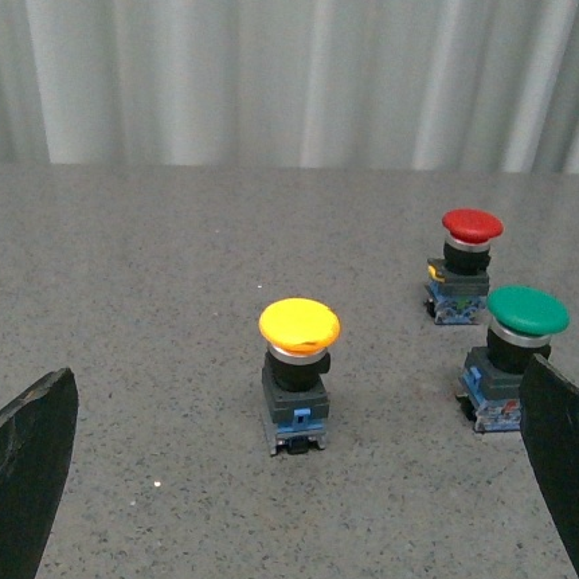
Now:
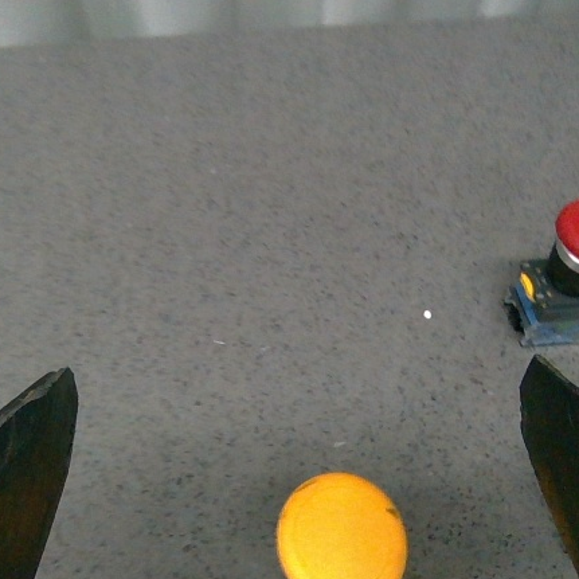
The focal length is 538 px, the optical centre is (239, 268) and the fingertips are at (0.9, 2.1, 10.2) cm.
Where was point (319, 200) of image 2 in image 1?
[293, 249]
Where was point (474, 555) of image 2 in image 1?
[399, 425]
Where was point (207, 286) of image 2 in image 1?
[209, 286]
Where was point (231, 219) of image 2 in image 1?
[229, 255]
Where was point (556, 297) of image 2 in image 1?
[451, 275]
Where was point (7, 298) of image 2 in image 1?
[57, 285]
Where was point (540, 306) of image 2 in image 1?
[440, 281]
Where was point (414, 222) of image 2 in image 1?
[361, 262]
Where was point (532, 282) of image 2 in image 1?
[434, 267]
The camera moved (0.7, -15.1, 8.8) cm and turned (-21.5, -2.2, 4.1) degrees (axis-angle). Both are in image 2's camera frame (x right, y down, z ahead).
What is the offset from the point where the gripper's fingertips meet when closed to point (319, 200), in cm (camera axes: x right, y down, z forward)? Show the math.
In image 1: (293, 249)
Lens distortion: small
With the camera's turn undone = (293, 249) rotated by (21.5, 2.2, -4.1) degrees = (311, 28)
Shift in y = 28 - 200 = -172 px
Pixels from centre = 28 - 268 = -240 px
Depth = (focal length · move down - pixels from centre · move ahead) / shift = (538 · (-15.1) - (-240) · 8.8) / (-172) = (-8123.8 - (-2112)) / (-172) = -6011.8 / (-172) = 35.0 cm
Right of the camera = (x - centre x) · depth / focal length = (319 - 239) · 35.0 / 538 = 5.2 cm
Down from the camera = (y - centre y) · depth / focal length = (200 - 268) · 35.0 / 538 = -4.4 cm
Offset = (right, down, depth) - fingertips = (5.2, -4.4, 35.0) - (0.9, 2.1, 10.2) = (4.3, -6.5, 24.8) cm
Would the fingertips close on that exact spot? no
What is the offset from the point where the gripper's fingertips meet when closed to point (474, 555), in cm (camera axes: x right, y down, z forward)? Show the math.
In image 1: (399, 425)
Lens distortion: small
With the camera's turn undone = (399, 425) rotated by (21.5, 2.2, -4.1) degrees = (420, 207)
Shift in y = 207 - 555 = -348 px
Pixels from centre = 207 - 268 = -61 px
Depth = (focal length · move down - pixels from centre · move ahead) / shift = (538 · (-15.1) - (-61) · 8.8) / (-348) = (-8123.8 - (-536.8)) / (-348) = -7587 / (-348) = 21.8 cm
Right of the camera ≈ 9.6 cm
Down from the camera ≈ 11.8 cm
Offset = (right, down, depth) - fingertips = (9.6, 11.8, 21.8) - (0.9, 2.1, 10.2) = (8.7, 9.7, 11.6) cm
Would the fingertips close on that exact spot? no
